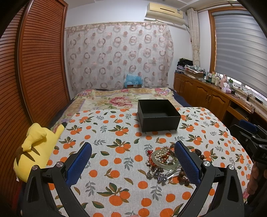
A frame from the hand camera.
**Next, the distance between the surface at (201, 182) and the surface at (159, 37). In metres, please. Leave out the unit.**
2.41

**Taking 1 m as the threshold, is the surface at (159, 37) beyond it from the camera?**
yes

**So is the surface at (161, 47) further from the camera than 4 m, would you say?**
no

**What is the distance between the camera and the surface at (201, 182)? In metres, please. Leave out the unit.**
0.04

